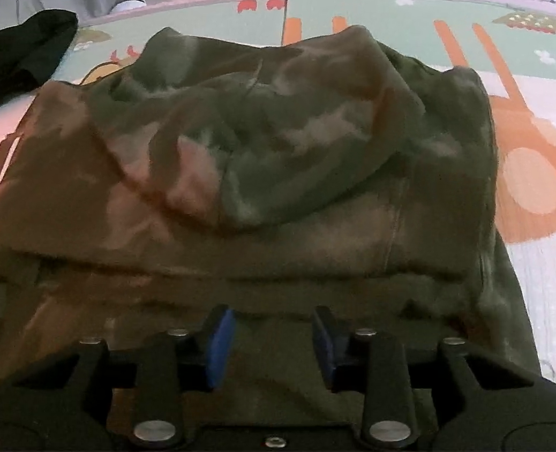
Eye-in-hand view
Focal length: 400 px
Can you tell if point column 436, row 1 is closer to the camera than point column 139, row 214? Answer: no
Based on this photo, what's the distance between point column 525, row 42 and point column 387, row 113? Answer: 332 millimetres
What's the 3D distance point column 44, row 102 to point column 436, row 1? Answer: 567 millimetres
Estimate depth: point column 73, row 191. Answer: 354 millimetres
